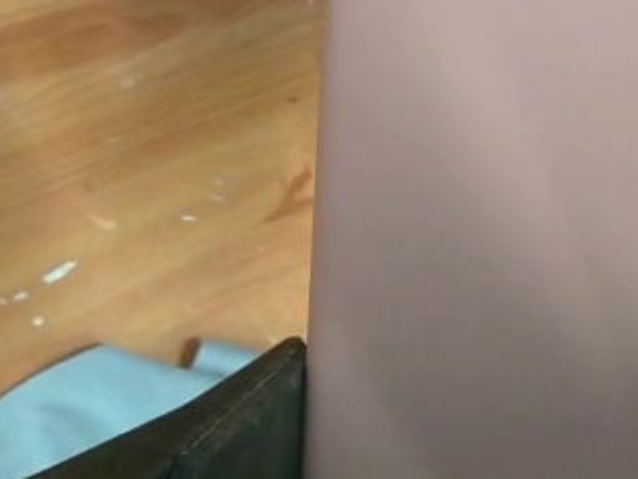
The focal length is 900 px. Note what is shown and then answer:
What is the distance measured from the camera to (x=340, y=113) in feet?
0.44

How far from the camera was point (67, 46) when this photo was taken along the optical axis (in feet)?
0.84

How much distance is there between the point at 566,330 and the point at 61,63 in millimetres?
175

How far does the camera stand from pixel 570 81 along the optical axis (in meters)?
0.12

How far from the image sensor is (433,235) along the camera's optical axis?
0.420 feet

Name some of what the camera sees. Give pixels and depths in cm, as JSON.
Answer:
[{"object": "pink case", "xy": [543, 92], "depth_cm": 12.5}]

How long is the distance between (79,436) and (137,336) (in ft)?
0.10

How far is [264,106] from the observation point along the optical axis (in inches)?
11.34

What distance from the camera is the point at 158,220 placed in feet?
0.88

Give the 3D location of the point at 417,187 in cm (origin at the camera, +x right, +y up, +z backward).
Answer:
(1.4, 0.7, -12.9)

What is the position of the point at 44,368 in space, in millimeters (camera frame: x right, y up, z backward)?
(-67, -33, -248)

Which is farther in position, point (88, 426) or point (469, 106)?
point (88, 426)

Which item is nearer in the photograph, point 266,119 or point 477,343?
point 477,343

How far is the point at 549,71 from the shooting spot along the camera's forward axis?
0.12 meters

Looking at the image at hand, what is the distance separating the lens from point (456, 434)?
12.5cm

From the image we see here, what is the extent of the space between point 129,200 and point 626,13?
0.17m

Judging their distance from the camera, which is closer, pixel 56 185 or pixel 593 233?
pixel 593 233

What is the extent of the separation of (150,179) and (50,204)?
2.7cm
